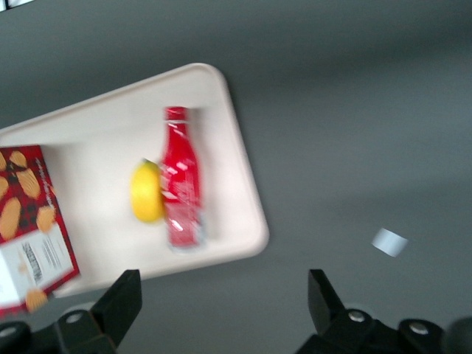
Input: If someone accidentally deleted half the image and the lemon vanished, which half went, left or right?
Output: left
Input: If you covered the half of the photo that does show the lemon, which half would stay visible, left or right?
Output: right
